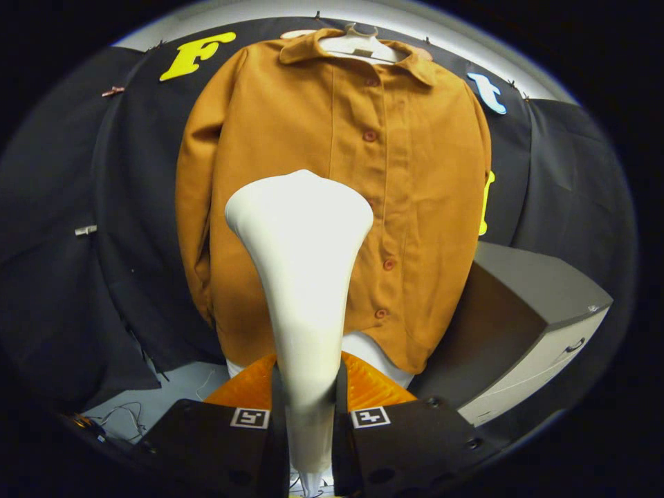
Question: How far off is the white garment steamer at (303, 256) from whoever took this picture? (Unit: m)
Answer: roughly 0.108 m

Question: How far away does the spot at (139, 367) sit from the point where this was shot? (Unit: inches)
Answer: roughly 27.7 in

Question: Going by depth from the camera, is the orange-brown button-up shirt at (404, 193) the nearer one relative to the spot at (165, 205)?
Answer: yes

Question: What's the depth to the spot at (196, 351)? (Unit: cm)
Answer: roughly 86.6 cm

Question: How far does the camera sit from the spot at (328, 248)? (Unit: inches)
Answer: roughly 4.5 in

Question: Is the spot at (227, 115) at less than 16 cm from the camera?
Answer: no

